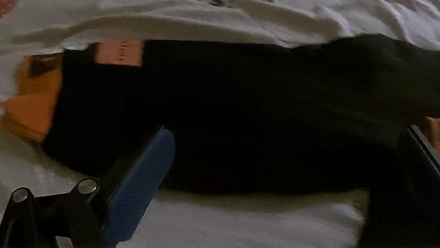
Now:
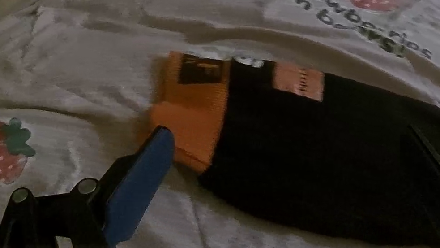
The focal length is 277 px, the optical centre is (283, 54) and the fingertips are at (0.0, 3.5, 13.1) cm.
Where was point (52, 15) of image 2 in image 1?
out of view
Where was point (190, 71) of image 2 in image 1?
[37, 67]
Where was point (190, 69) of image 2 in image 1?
[37, 66]
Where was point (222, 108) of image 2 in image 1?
[57, 88]
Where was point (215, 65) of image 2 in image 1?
[52, 57]
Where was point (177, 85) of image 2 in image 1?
[28, 81]
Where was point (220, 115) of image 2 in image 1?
[55, 94]
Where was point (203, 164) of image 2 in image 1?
[41, 134]
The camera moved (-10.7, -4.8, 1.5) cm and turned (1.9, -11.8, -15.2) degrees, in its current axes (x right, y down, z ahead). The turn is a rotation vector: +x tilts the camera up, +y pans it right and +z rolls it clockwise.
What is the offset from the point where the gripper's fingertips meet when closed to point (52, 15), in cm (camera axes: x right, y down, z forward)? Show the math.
Match in image 1: out of view, so can't triangulate
Depth by eye ≈ 19.9 cm
Right of the camera ≈ -22.8 cm
Down from the camera ≈ -3.8 cm
Offset = (right, down, depth) - fingertips = (-22.8, -3.8, 19.9) - (0.0, 3.5, 13.1) = (-22.8, -7.3, 6.8) cm
Would closing now pinch that exact spot? no
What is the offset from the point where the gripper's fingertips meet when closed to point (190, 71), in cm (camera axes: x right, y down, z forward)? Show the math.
Match in image 1: (37, 67)
Lens distortion: too large to triangulate
Depth by eye ≈ 19.7 cm
Right of the camera ≈ -6.9 cm
Down from the camera ≈ 1.3 cm
Offset = (right, down, depth) - fingertips = (-6.9, 1.3, 19.7) - (0.0, 3.5, 13.1) = (-6.9, -2.2, 6.6) cm
Would closing now pinch that exact spot? no
